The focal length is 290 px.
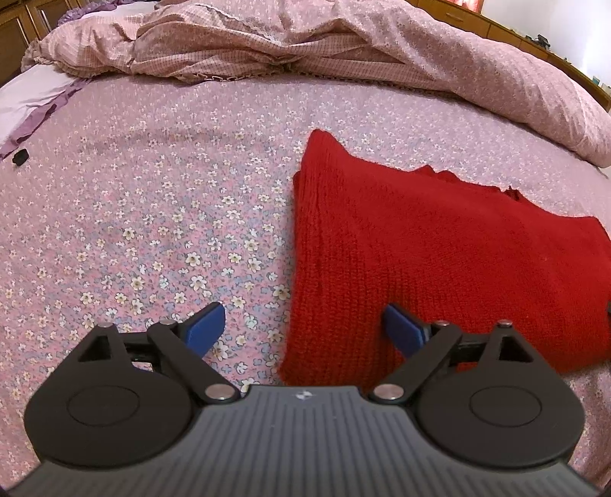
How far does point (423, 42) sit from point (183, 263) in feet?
1.799

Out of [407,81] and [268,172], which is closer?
[268,172]

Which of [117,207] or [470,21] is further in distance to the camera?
[470,21]

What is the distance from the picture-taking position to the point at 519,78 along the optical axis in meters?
0.414

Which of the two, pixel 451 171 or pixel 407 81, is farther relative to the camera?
pixel 407 81

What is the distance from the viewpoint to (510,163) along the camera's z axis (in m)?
0.377

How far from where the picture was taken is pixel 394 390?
0.060m

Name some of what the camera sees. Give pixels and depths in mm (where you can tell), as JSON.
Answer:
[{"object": "flowered bedsheet", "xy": [152, 213], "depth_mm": 231}, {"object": "red knitted garment", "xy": [438, 244]}, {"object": "rumpled pink quilt", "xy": [343, 50], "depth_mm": 421}]

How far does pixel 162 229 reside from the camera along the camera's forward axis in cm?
22.2

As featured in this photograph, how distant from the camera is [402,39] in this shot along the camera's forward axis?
0.414m

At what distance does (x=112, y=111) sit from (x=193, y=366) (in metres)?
0.485

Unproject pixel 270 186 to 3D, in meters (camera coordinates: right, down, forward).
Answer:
(-0.033, -0.052, 0.268)

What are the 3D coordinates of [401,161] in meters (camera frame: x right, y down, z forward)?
(0.116, -0.097, 0.325)

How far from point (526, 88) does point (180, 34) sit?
0.720 meters

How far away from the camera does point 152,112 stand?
0.355 meters

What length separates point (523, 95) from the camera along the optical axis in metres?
0.429

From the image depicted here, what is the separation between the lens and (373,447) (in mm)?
43

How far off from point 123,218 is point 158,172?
2.77 inches
